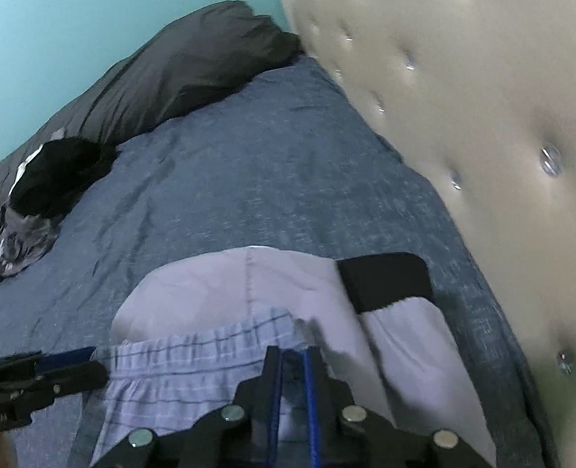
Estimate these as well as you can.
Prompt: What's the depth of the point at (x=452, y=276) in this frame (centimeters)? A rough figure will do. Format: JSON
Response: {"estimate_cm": 24}

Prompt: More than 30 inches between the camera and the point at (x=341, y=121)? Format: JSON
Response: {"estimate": false}

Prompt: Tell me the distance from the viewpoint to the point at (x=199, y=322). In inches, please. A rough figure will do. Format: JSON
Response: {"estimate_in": 6}

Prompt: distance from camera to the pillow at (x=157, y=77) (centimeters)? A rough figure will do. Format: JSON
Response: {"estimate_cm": 66}

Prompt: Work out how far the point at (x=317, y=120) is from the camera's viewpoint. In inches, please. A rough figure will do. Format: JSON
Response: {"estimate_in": 20}

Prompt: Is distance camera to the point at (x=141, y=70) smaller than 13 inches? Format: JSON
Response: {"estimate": false}

